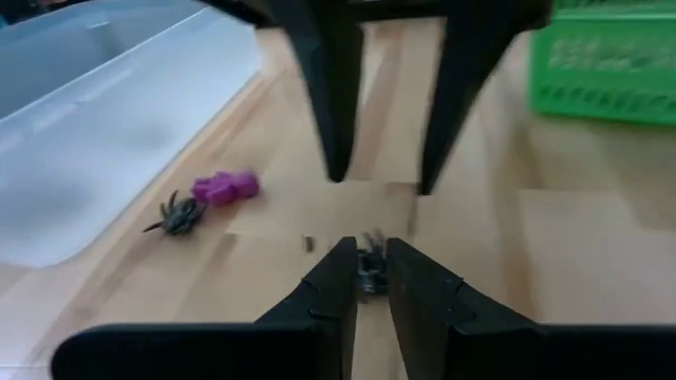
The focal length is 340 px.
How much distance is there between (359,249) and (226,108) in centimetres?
18.0

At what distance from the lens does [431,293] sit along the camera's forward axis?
0.069 metres

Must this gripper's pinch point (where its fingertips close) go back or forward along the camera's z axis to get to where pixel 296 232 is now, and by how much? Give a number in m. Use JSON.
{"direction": "forward", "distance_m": 0.046}

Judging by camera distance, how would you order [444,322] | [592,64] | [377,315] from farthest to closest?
[592,64], [377,315], [444,322]

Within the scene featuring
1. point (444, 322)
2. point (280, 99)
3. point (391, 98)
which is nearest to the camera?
point (444, 322)

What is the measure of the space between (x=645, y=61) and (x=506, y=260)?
120 mm

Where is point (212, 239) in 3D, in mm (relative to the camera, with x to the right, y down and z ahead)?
(-60, 21, 159)

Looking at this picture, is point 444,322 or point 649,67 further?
point 649,67

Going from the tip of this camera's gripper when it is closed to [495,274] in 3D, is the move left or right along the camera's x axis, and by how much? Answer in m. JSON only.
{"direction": "right", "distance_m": 0.047}

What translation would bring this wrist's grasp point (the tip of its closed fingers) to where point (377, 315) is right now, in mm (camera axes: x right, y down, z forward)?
(3, 24, 11)

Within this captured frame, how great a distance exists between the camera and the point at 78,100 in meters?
0.152

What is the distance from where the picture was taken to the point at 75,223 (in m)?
0.160

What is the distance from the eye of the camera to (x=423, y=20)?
1.181 ft

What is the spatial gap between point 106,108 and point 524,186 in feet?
0.672

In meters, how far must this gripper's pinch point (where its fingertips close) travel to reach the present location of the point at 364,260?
0.024

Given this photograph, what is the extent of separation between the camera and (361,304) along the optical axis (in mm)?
124

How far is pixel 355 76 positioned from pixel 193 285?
0.110 metres

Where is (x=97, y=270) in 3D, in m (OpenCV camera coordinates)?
(-0.111, 0.035, 0.154)

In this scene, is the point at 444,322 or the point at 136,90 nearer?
the point at 444,322

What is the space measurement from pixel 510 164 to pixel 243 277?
13.9 cm

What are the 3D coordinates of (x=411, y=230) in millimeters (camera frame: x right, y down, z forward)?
(30, 16, 148)

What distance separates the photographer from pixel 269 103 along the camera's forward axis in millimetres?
258

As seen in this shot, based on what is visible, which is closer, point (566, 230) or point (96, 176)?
point (566, 230)

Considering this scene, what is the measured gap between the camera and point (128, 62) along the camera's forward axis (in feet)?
0.577

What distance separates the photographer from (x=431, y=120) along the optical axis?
4.49 inches

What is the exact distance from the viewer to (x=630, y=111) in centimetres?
17.7

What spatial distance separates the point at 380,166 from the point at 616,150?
118mm
